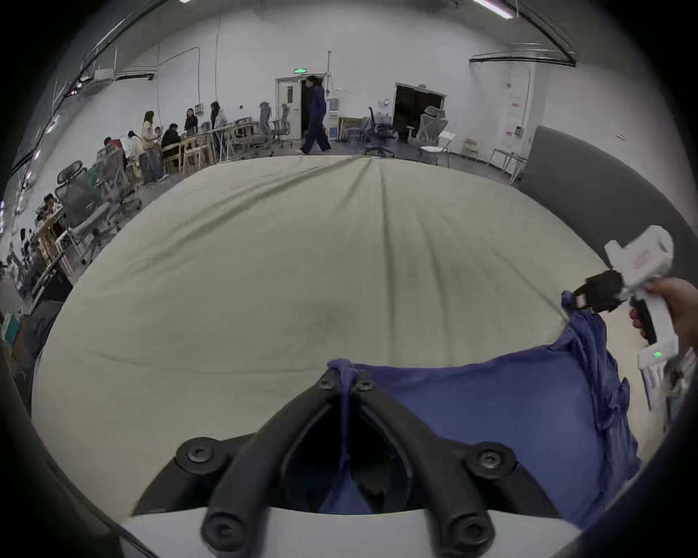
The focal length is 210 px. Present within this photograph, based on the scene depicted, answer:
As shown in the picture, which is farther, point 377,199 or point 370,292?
point 377,199

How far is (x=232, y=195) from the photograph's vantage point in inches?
18.92

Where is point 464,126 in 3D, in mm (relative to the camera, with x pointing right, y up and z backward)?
(3789, 5062, -4907)

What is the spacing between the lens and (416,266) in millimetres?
301

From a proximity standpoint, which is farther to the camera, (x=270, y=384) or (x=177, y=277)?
(x=177, y=277)

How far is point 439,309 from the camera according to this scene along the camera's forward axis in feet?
0.802

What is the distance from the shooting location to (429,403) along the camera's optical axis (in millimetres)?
127

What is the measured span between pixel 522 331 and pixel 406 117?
7081mm

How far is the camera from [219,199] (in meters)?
0.468

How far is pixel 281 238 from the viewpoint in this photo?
1.098 feet

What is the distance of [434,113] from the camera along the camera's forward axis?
100.02 inches

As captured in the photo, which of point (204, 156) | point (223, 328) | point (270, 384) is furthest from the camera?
point (204, 156)

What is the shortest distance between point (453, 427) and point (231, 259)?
0.345 metres

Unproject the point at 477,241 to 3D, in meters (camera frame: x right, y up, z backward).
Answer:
(0.270, 0.082, -0.378)

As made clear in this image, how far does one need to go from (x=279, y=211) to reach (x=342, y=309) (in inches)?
11.17

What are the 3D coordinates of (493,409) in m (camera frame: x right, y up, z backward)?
(0.116, -0.104, -0.118)

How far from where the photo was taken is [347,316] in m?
0.231

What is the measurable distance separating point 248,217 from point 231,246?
10.6 cm

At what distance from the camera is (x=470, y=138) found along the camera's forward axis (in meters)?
5.152

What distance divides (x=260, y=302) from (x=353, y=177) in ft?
1.735

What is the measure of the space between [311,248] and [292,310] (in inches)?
4.76

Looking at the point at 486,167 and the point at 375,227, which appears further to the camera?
the point at 486,167

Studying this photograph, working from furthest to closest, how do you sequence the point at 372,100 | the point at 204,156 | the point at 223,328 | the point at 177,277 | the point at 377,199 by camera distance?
the point at 372,100 → the point at 204,156 → the point at 377,199 → the point at 177,277 → the point at 223,328
